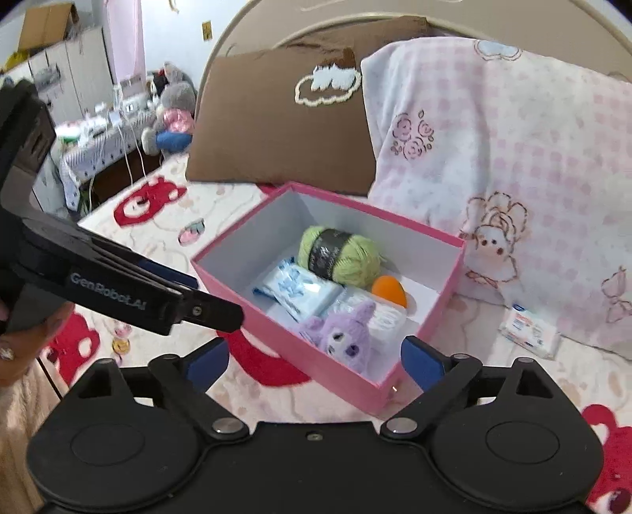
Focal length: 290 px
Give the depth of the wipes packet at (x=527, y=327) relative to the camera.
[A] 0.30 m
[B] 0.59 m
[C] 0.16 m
[A]
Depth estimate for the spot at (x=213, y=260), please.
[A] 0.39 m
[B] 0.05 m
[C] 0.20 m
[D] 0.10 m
[A]
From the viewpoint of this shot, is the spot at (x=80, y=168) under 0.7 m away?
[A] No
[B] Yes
[A]
